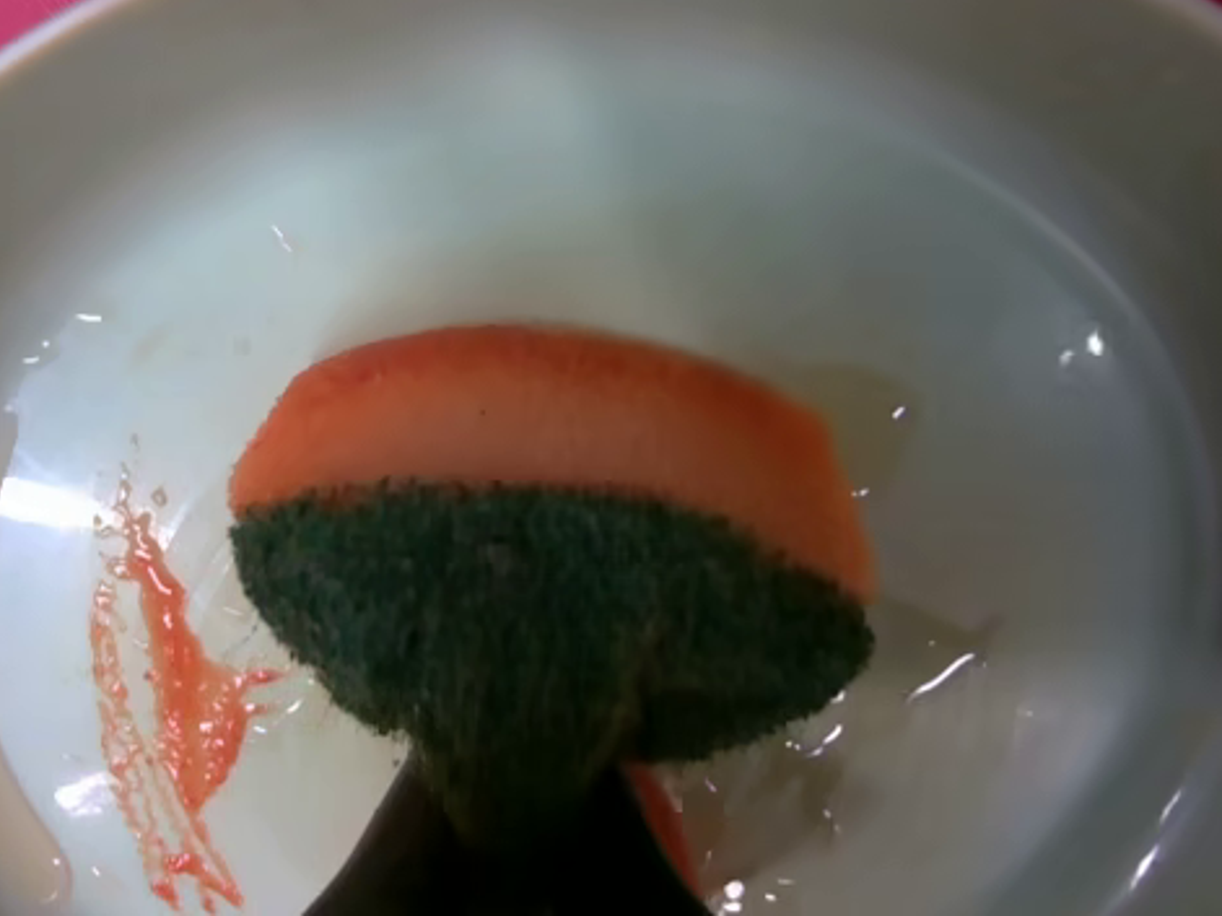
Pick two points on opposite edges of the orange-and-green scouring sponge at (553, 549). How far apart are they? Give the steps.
Physical size ≈ 4.6 cm
Edge pixels: (455, 328), (647, 762)
Apparent size = √((647 - 455)² + (762 - 328)²) = 475 px
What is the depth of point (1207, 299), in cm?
8.3
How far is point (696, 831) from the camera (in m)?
0.12
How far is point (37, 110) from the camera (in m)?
0.07
